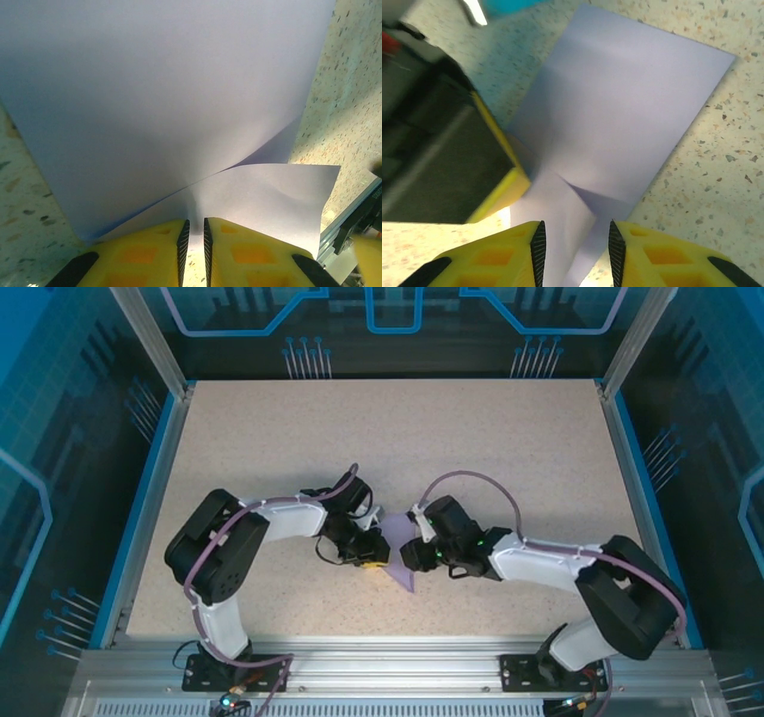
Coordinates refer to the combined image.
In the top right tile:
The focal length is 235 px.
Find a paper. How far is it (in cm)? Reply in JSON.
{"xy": [620, 101], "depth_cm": 13.7}
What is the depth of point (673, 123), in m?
0.126
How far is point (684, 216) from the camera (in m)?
0.117
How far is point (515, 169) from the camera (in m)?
0.111
